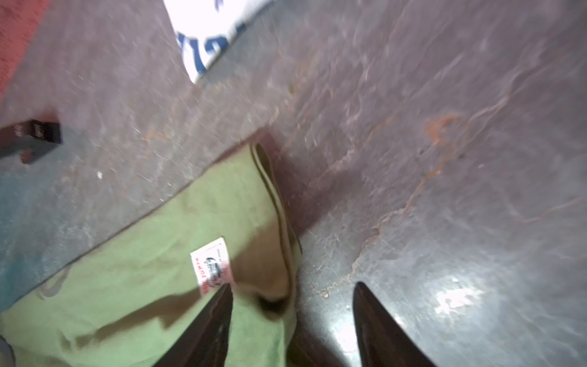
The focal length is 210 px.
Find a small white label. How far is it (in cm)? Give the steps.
Position in the image: (211, 268)
Edges: (194, 271), (230, 261)
Size in pixels = √((230 - 194)² + (271 - 261)²) = 37 px
Real size ≈ 3.4 cm
Distance = focal length · real size / size in pixels = 210 · 3.4 / 37 = 19.3 cm
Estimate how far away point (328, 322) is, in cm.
14.2
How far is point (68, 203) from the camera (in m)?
0.28
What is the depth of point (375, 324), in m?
0.07
